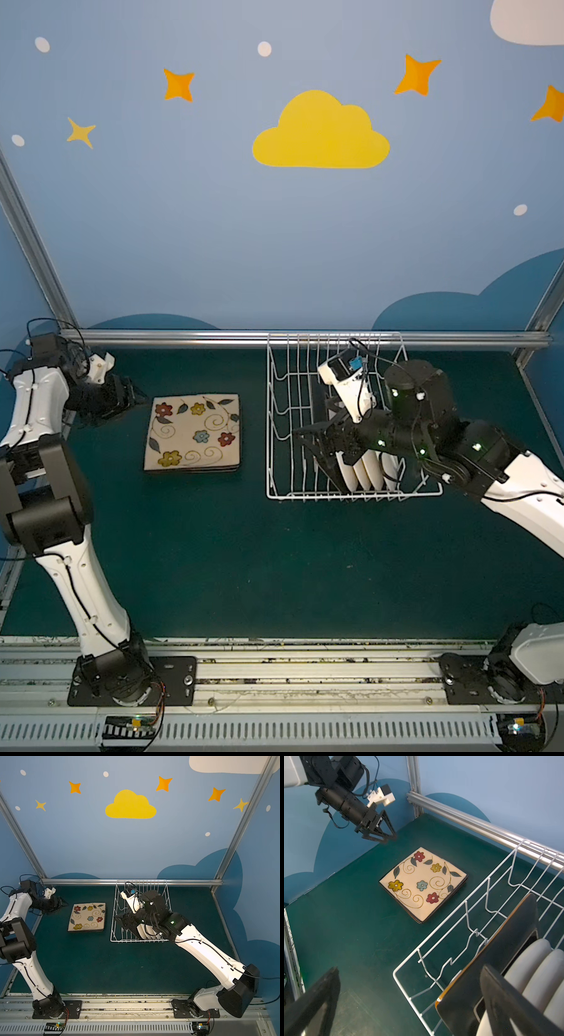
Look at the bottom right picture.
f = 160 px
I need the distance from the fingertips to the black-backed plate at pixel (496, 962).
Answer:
about 6.2 inches
